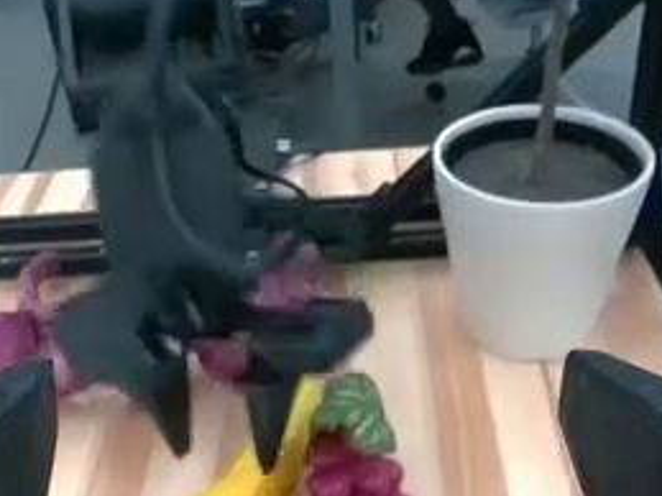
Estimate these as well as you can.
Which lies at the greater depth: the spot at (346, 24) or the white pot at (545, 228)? the spot at (346, 24)
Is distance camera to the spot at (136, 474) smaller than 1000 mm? yes
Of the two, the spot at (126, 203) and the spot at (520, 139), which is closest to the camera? the spot at (126, 203)
